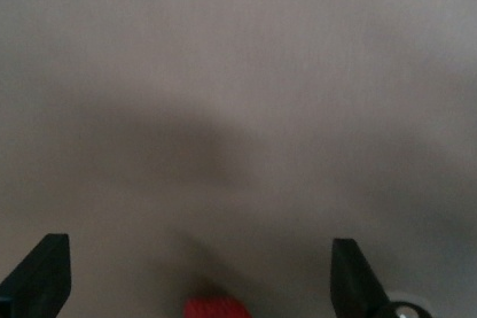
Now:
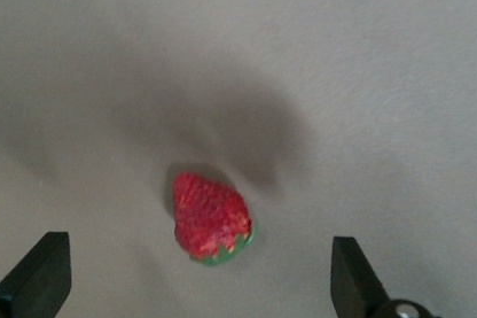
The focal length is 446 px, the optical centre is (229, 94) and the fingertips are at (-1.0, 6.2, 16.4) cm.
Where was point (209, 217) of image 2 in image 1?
out of view
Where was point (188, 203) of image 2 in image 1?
out of view
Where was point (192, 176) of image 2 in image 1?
[194, 300]
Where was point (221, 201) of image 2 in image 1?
[223, 317]
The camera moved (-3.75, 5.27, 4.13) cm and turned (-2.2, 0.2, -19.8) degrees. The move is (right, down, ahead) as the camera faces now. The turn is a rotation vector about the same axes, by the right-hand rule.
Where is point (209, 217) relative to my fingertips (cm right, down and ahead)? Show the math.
Match in image 1: out of view, so can't triangulate
Depth by eye: about 17.3 cm
Right of the camera = (x - centre x) * depth / focal length = (209 - 229) * 17.3 / 446 = -0.8 cm
Down from the camera = (y - centre y) * depth / focal length = (217 - 94) * 17.3 / 446 = 4.8 cm
Offset = (right, down, depth) - fingertips = (-0.8, 4.8, 17.3) - (-1.0, 6.2, 16.4) = (0.2, -1.4, 0.9) cm
Between the fingers? maybe
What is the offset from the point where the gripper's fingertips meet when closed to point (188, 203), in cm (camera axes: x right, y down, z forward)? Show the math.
Match in image 1: out of view, so can't triangulate
Depth by eye: about 17.9 cm
Right of the camera = (x - centre x) * depth / focal length = (188 - 229) * 17.9 / 446 = -1.6 cm
Down from the camera = (y - centre y) * depth / focal length = (203 - 94) * 17.9 / 446 = 4.4 cm
Offset = (right, down, depth) - fingertips = (-1.6, 4.4, 17.9) - (-1.0, 6.2, 16.4) = (-0.6, -1.8, 1.5) cm
Between the fingers? no
